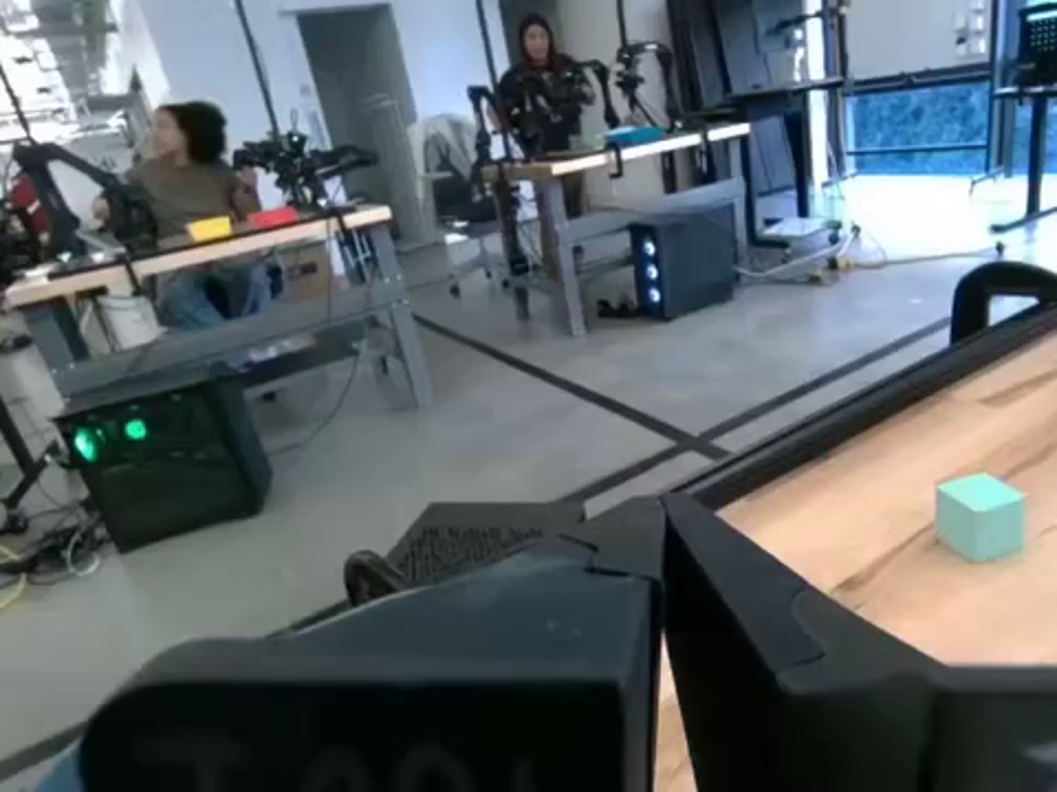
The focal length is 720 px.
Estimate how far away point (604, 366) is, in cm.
301.8
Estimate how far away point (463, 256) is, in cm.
468.5
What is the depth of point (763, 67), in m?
3.998
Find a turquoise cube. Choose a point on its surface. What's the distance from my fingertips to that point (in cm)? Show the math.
Where the fingertips would meet: at (654, 527), depth ≈ 11.0 cm
Turquoise cube: at (981, 504), depth ≈ 35.0 cm
Forward = object depth - fingertip depth = 35.0 - 11.0 = 24.0 cm
Right of the fingertips ≈ 18.3 cm
Down from the fingertips ≈ 3.1 cm
Distance = sqrt(forward^2 + right^2 + down^2) = sqrt(24.0^2 + 18.3^2 + 3.1^2) = 30.3 cm
